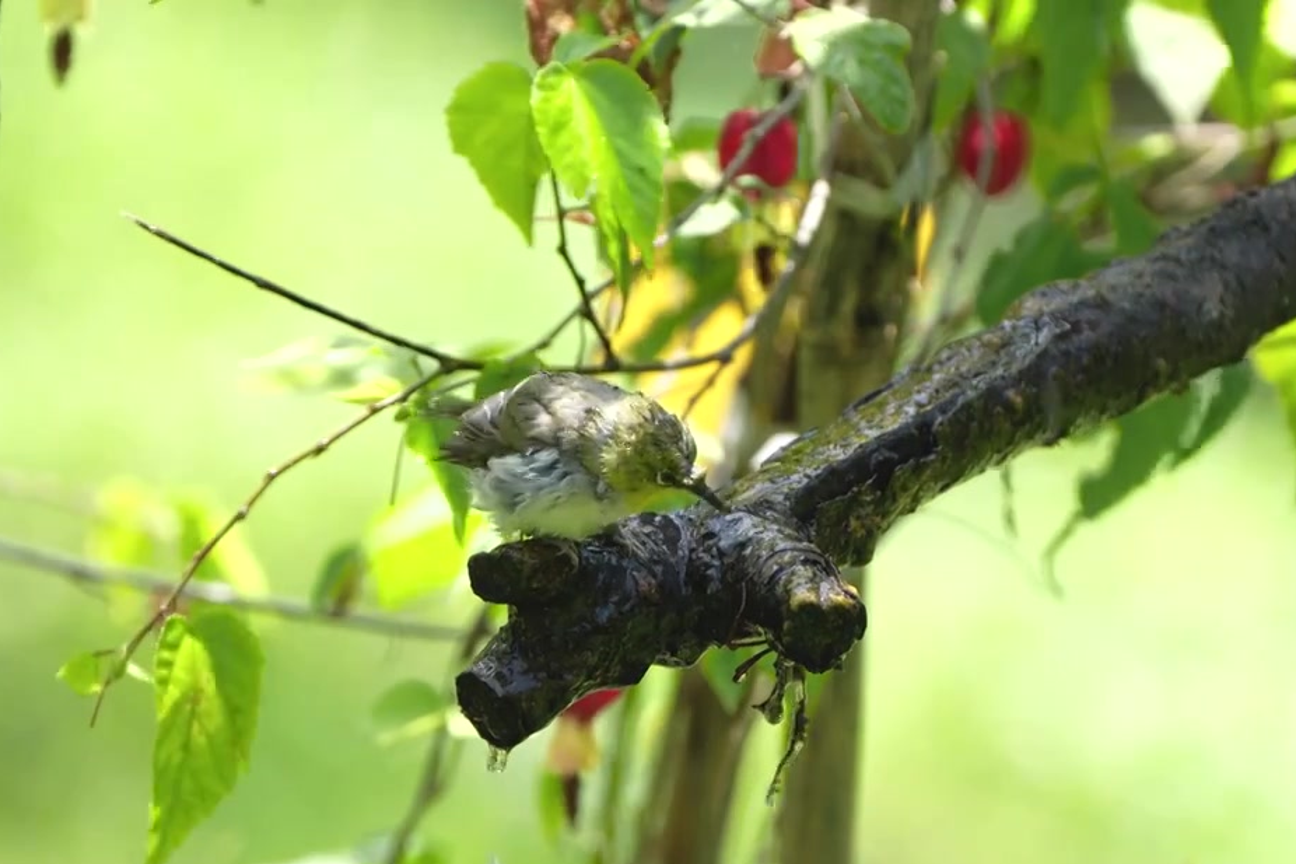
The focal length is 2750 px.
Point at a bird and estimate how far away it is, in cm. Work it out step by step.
Location: (568, 454)
Edges: (440, 447), (693, 461)
Span in pixels = sqrt((693 - 440)^2 + (461 - 447)^2) = 253 px
Real span ≈ 6.9 cm
Depth = focal length * real span / span in pixels = 2750 * 6.9 / 253 = 75.0 cm
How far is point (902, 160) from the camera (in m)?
0.929
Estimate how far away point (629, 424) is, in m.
0.751
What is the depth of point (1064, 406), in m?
0.775
